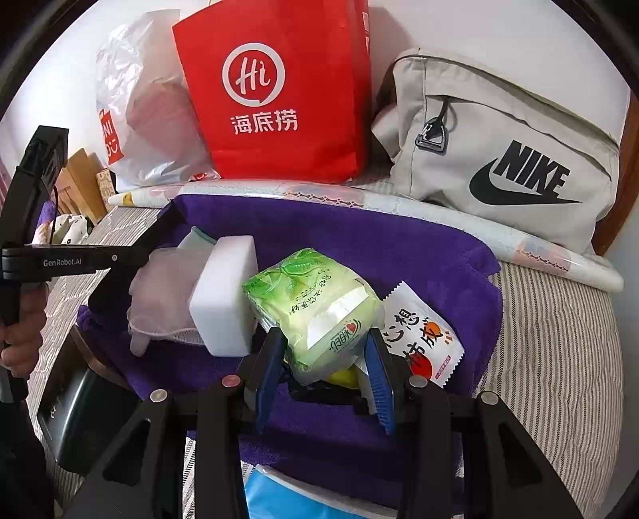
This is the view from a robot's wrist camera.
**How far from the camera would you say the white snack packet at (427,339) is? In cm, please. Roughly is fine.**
13 centimetres

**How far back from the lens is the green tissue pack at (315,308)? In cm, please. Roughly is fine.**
12 centimetres

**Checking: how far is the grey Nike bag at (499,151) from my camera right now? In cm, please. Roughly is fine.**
17 centimetres

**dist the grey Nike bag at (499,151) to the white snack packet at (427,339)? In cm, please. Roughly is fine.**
19 centimetres

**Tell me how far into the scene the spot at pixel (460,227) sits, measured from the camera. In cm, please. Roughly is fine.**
20 centimetres

